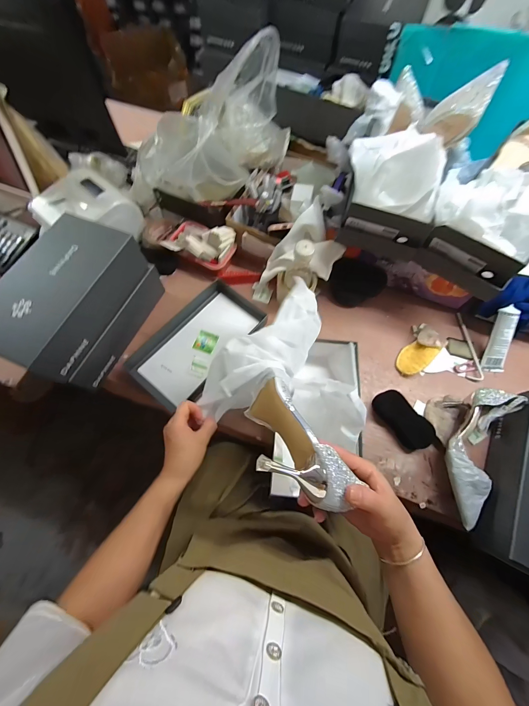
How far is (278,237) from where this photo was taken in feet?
2.095

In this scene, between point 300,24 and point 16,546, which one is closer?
point 300,24

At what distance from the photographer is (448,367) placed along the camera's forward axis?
0.640m

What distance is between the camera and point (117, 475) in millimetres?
1112

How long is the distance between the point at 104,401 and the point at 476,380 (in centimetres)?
132.4

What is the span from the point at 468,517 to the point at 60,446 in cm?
142.9

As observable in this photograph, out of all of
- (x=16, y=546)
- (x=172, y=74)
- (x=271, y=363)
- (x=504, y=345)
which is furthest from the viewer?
(x=172, y=74)

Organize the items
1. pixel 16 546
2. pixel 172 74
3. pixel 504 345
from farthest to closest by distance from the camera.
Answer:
pixel 172 74
pixel 16 546
pixel 504 345

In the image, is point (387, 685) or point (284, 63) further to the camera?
point (284, 63)

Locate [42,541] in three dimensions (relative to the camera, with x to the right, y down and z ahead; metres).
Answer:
(-0.862, 0.730, 1.086)

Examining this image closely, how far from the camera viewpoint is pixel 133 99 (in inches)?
60.06

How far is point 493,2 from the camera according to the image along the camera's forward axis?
0.475m

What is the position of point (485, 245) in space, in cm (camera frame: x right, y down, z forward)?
(37.0, -18.0, 46.8)

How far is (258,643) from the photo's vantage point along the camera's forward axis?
0.221 meters

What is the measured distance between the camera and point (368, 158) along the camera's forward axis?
0.485 metres

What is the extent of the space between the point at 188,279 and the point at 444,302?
827mm

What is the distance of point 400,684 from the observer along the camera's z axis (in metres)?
0.220

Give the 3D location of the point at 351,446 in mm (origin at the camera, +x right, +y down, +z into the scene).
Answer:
(151, 161, 484)

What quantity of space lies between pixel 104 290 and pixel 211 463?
1.295 ft

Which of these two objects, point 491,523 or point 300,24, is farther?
point 300,24

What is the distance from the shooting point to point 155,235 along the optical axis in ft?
2.494

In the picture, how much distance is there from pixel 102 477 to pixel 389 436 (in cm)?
115.6

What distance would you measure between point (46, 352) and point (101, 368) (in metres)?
0.146
